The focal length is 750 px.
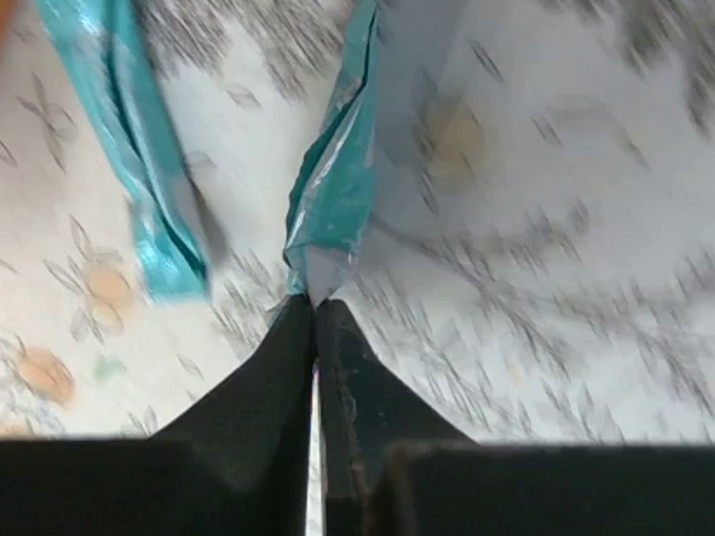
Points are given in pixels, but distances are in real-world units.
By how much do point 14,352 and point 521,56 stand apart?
0.16m

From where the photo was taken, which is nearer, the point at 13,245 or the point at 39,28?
the point at 39,28

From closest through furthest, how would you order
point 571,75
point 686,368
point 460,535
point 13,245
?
point 460,535 → point 571,75 → point 686,368 → point 13,245

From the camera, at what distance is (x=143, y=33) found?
0.467 feet

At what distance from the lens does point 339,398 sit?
0.09m

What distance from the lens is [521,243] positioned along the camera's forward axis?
142mm

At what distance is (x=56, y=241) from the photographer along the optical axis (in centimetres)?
17.8

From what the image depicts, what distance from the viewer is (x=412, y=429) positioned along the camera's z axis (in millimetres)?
83

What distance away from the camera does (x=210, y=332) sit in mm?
178

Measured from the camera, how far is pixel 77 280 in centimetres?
18.3

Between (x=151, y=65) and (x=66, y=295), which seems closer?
(x=151, y=65)

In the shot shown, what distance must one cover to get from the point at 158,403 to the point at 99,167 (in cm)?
6.7

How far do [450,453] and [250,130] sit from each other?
121 millimetres

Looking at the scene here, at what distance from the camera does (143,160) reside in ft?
0.48

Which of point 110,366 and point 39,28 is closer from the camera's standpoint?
point 39,28

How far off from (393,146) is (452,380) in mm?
54

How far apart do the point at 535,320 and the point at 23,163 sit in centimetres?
11.9

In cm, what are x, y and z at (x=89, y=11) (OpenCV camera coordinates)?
(-5.1, -4.9, 13.7)

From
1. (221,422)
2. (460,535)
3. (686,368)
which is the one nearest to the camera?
(460,535)

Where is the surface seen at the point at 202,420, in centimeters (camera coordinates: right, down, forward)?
(-1.8, 1.7, 8.5)

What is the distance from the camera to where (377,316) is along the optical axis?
16.0 cm

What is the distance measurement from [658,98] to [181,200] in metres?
0.09

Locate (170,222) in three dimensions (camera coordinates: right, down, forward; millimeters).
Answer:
(-38, -9, 152)
